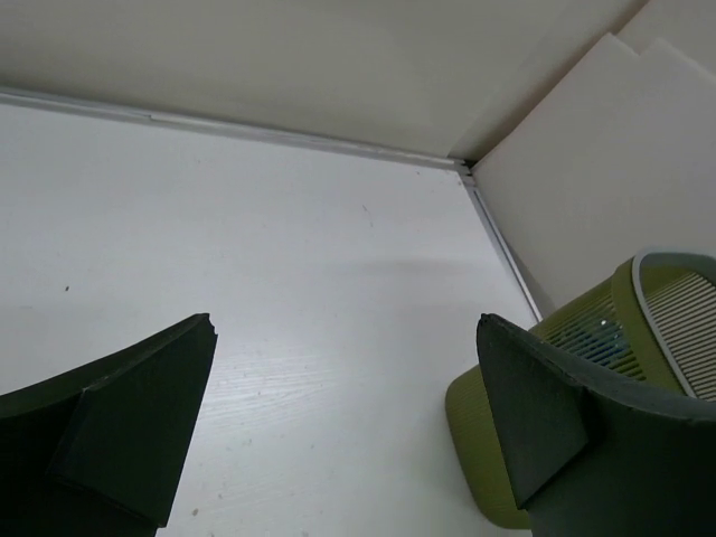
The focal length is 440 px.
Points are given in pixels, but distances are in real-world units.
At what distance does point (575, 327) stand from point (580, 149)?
498 mm

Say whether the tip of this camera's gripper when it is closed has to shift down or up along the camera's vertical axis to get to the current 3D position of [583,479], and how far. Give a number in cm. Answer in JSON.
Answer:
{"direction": "down", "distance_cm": 2.2}

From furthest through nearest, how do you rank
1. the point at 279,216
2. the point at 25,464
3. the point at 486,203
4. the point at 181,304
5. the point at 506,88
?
the point at 486,203, the point at 506,88, the point at 279,216, the point at 181,304, the point at 25,464

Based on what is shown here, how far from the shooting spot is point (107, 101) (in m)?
0.604

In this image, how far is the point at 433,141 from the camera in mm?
881

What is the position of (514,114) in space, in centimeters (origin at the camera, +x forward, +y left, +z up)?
(88.1, -30.9, 32.4)

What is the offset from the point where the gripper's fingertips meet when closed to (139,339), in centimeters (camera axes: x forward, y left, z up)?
(29.9, 22.3, -5.0)

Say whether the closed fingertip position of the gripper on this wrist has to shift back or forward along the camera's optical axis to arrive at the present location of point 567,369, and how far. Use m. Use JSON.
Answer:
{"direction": "back", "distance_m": 0.056}

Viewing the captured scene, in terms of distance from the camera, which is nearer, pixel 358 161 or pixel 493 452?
pixel 493 452

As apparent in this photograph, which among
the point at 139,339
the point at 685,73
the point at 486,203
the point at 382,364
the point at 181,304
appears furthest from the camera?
the point at 486,203

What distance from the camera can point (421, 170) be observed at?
0.840 metres

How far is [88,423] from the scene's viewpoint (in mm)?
82

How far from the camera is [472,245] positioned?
2.600ft

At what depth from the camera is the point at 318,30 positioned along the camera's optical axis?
0.609 m

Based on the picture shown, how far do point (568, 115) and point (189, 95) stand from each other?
656mm

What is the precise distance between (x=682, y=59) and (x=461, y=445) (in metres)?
0.672

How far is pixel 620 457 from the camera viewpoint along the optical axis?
2.71 inches

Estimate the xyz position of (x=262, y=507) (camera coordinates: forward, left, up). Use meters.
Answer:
(0.422, 0.096, -0.226)

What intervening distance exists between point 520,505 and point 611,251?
73.3 centimetres

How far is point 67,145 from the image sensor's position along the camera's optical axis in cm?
52.6

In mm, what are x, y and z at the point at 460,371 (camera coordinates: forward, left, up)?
(626, -142, -139)

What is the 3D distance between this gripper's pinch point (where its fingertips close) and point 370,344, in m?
0.437

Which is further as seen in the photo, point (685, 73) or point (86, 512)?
point (685, 73)

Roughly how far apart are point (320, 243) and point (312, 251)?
0.021m

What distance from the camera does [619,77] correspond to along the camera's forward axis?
0.737m

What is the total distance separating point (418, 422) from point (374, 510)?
122 mm

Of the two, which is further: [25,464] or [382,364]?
[382,364]
